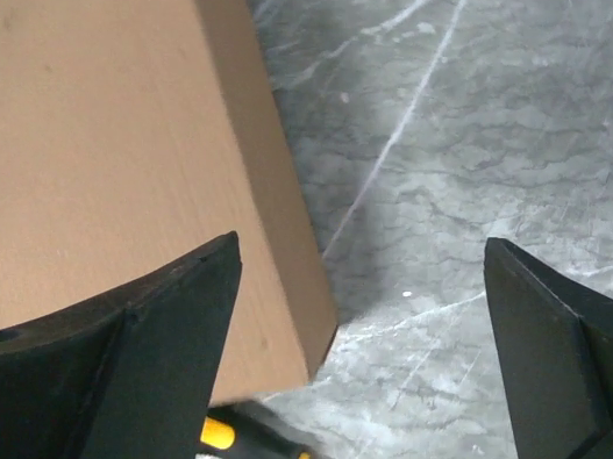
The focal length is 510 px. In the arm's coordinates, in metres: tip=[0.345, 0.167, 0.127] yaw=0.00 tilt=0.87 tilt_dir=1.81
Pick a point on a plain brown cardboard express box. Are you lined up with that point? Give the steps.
Plain brown cardboard express box: at (84, 146)
Spot straight below the gripper: (432, 215)
Gap right in the image ~ -0.132 m
Gap up in the image ~ 0.032 m
Image right, in the arm's axes = (cos(yaw), sin(yaw)) = (cos(0.00), sin(0.00)) = (1.000, 0.000)
Image up, in the arm's axes = (-sin(yaw), cos(yaw)) = (0.000, 1.000)
Move = gap right * image right + gap up * image up = -0.132 * (1.000, 0.000) + 0.032 * (0.000, 1.000) = (-0.132, 0.032) m
New position = tip + move = (0.345, 0.167) + (-0.132, 0.032) = (0.213, 0.199) m
Distance to move = sqrt((-0.132)**2 + 0.032**2) = 0.136 m
Lined up (within 0.02 m)? 0.136 >= 0.02, so no
